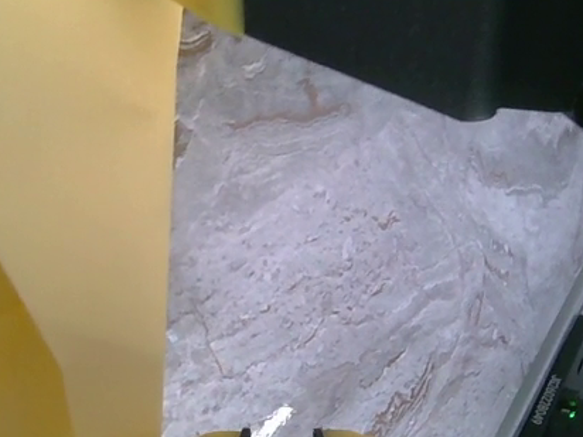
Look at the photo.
Along the viewing direction, how far away is the spot at 548,334 (mm)? Reply in plain English. Answer: The depth is 337 millimetres.
Judging from the image, how far is the spot at 102,159 from the spot at 123,364 (mm)? Reply in plain English. Answer: 38 millimetres or so.
Is the gap between the camera and the spot at 102,159 smaller than 60 millimetres? Reply YES or NO. Answer: NO
